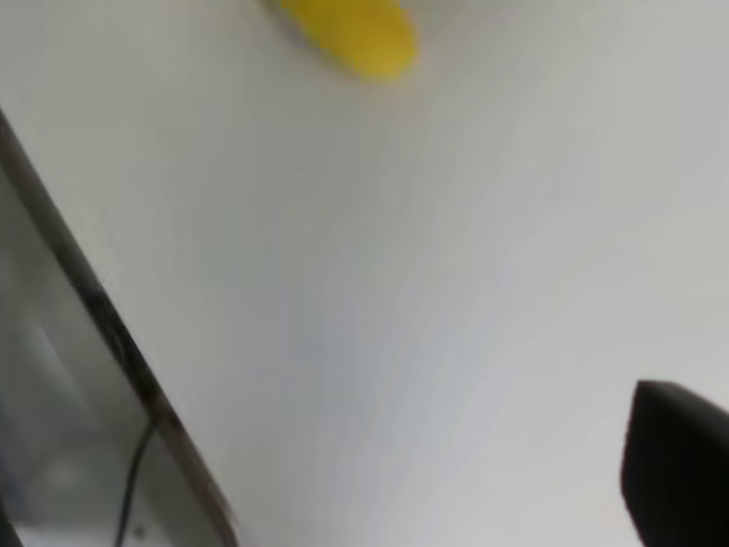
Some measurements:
Q: Say the depth of the surface at (636, 297).
A: That's 34.7 cm.
Q: Quick check: how far is the surface at (699, 323) from the surface at (316, 36)?
A: approx 21.7 cm
Q: Distance of the surface at (386, 292) from the lens?
A: 35.1 cm or so.
